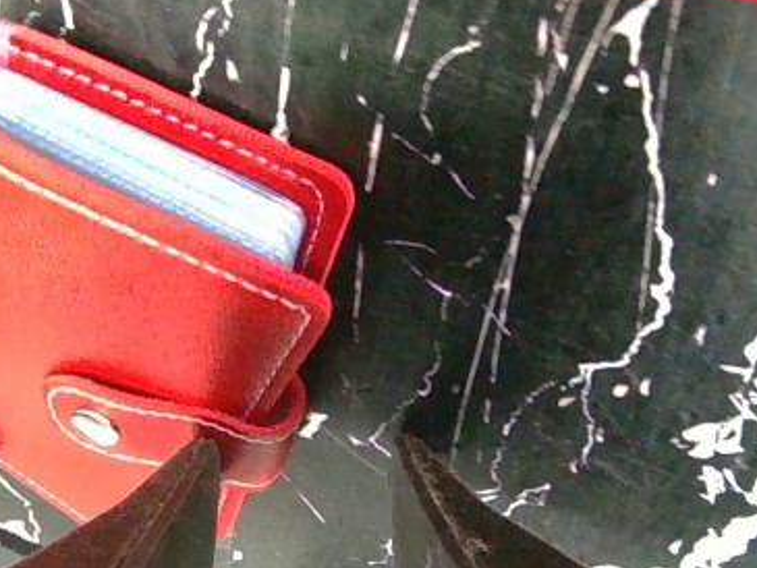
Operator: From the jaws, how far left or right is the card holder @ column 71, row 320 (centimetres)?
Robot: 3.7 centimetres to the left
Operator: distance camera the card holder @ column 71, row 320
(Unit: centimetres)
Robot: Around 13.2 centimetres
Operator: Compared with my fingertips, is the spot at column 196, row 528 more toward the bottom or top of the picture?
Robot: Bottom
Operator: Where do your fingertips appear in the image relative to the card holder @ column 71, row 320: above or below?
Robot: Below
